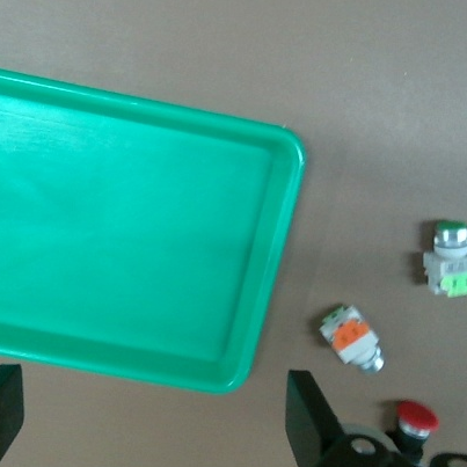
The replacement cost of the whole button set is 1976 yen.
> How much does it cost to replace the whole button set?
It costs 1976 yen to replace the whole button set.
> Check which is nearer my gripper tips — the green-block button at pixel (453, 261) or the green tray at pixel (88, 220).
Pretty sure it's the green tray.
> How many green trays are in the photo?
There is one green tray.
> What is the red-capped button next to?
The red-capped button is next to the black gripper finger at the bottom right.
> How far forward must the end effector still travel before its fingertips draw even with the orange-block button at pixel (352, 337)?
The orange-block button at pixel (352, 337) is 242 millimetres ahead.
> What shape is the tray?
The tray is rectangular with rounded corners.
